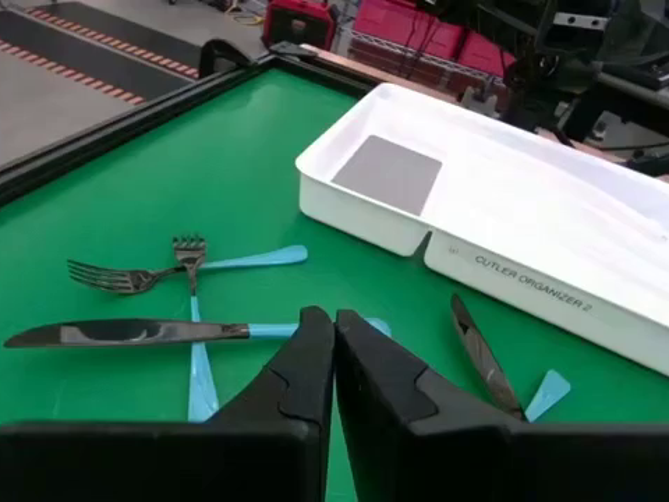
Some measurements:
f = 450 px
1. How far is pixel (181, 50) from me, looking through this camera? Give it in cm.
289.3cm
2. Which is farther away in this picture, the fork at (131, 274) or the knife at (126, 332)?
the fork
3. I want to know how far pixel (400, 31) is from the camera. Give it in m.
2.511m
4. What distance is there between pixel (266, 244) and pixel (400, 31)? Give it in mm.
2496mm
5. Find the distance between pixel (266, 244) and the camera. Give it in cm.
36.0cm
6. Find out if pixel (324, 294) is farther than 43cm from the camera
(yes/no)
no
